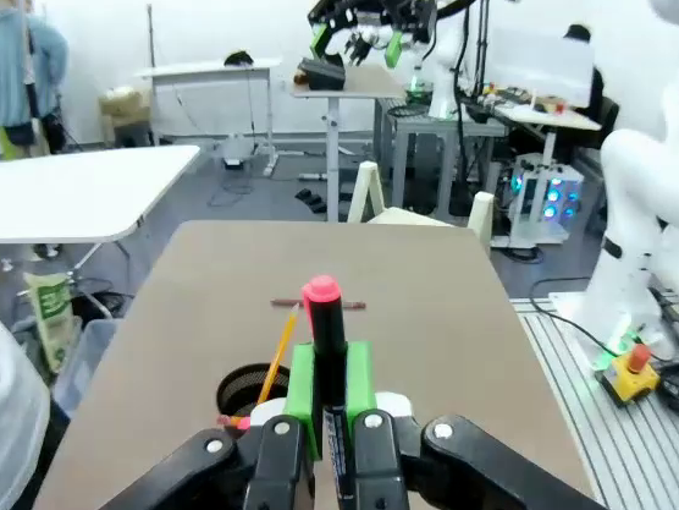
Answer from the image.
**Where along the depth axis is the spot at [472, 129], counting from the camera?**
Roughly 85.9 inches

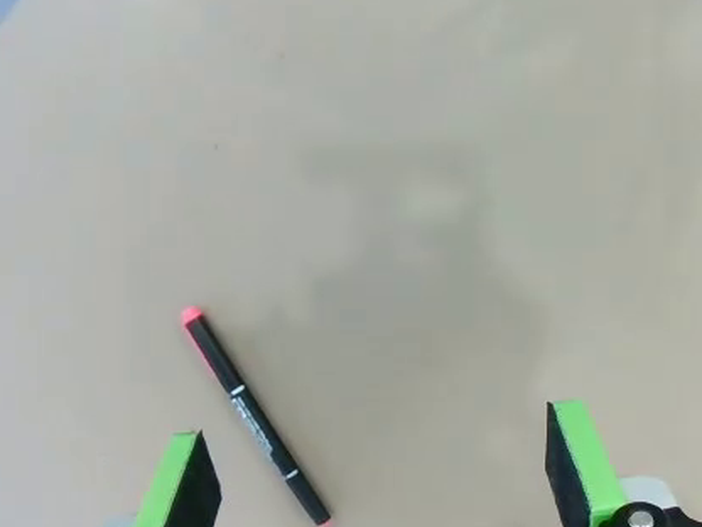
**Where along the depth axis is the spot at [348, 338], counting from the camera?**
Roughly 12.2 inches

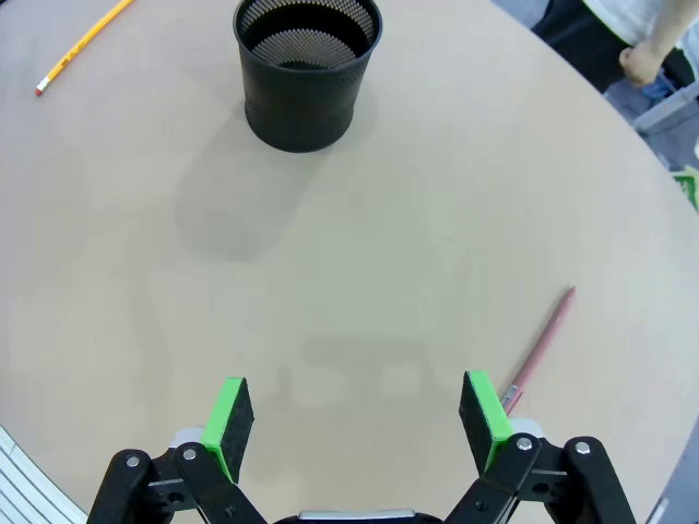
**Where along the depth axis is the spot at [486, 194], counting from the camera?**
Roughly 11.7 inches

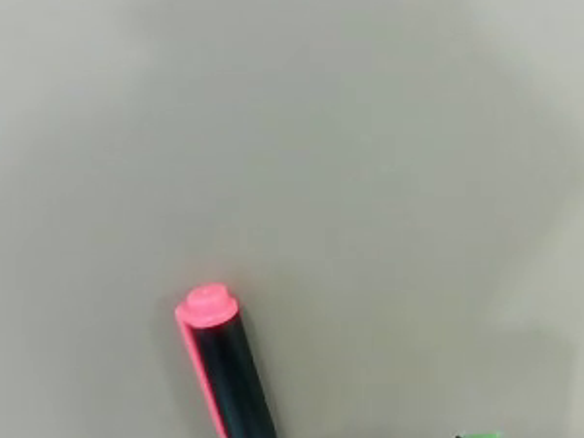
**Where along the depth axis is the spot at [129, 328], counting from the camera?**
Roughly 5.8 inches

